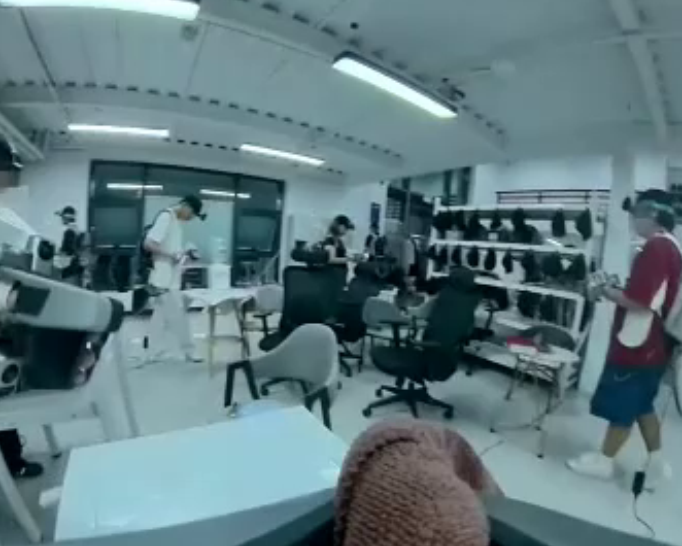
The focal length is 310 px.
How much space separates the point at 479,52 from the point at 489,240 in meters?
1.907

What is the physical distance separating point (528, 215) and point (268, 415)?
3320 millimetres

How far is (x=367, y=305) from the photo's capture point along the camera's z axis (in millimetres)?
2933

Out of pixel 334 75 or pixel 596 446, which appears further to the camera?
pixel 334 75

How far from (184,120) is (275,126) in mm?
1245

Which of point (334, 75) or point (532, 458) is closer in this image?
point (532, 458)

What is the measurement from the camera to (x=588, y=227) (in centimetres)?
225.9

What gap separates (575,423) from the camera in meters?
1.873

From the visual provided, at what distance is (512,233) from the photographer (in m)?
3.049

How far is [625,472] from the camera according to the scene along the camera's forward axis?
3.900 feet

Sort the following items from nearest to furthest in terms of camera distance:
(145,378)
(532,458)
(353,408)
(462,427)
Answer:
1. (532,458)
2. (462,427)
3. (353,408)
4. (145,378)

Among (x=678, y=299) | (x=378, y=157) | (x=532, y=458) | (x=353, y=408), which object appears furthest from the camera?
(x=378, y=157)

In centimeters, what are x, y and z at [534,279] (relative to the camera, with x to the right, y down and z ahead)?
(193.5, 0.4, 274.7)

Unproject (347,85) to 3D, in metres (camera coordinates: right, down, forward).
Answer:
(0.005, -1.942, 3.095)

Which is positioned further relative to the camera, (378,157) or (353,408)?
(378,157)

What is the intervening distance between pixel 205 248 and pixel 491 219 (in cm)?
476.2

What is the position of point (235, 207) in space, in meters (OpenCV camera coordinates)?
(-1.883, -1.195, 5.656)

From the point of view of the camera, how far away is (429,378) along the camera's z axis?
74.67 inches

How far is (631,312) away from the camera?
1185mm

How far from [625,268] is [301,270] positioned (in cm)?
322.3

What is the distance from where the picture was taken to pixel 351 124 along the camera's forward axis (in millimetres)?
4098

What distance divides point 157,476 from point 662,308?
203.3 cm

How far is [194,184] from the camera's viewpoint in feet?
17.860
